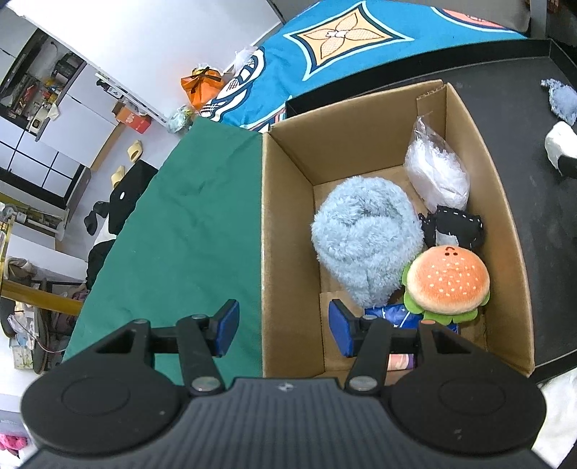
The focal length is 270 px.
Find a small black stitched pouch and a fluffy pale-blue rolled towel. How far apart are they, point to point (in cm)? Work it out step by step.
Small black stitched pouch: pixel (450, 227), depth ≈ 15.2 cm
Fluffy pale-blue rolled towel: pixel (364, 237), depth ≈ 15.5 cm
Gap in the image plane ≈ 6.1 cm
Depth gap = 15.5 - 15.2 = 0.3 cm
Straight-line distance = sqrt(gap in the image plane^2 + depth gap^2) = sqrt(6.1^2 + 0.3^2) = 6.1 cm
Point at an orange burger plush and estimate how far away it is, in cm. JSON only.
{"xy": [447, 281], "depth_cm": 13.0}
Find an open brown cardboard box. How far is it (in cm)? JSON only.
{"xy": [507, 231], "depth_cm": 10.1}
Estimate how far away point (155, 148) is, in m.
1.355
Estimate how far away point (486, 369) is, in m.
0.054
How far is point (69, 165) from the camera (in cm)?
197.2
